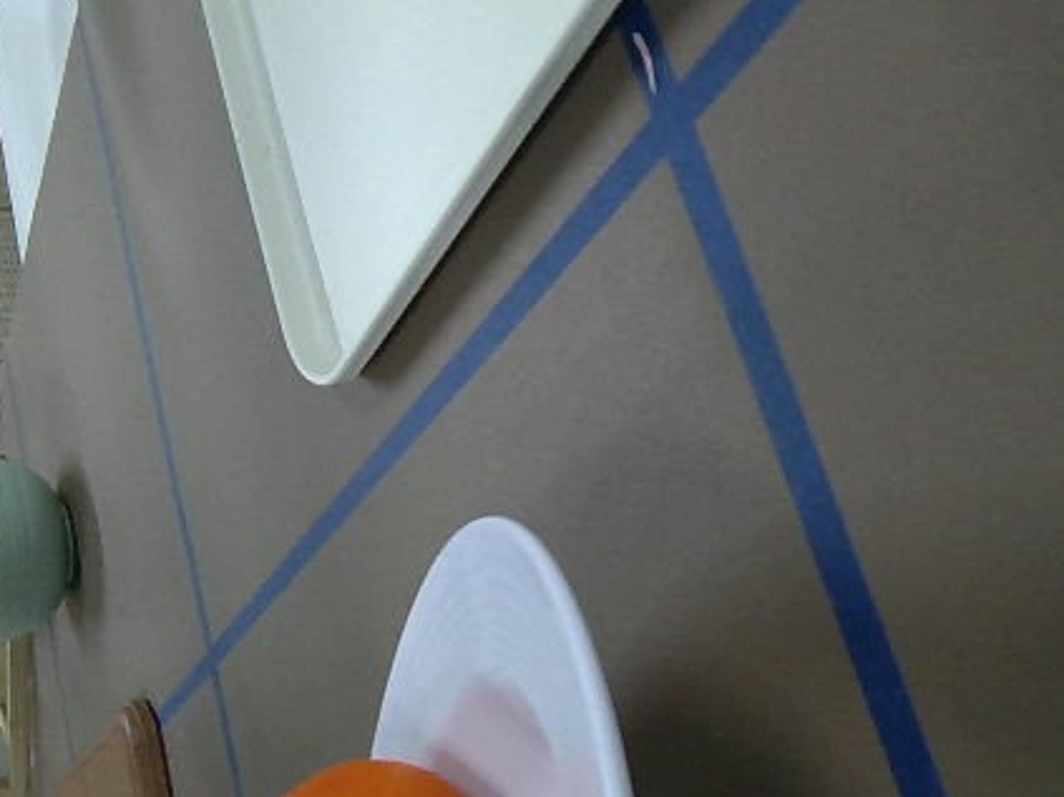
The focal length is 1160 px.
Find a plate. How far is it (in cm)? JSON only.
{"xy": [496, 702], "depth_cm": 23.0}
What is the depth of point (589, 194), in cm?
27.6
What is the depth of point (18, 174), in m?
1.45
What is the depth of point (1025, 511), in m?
0.19
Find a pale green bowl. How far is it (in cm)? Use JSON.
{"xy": [16, 519], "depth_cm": 77.9}
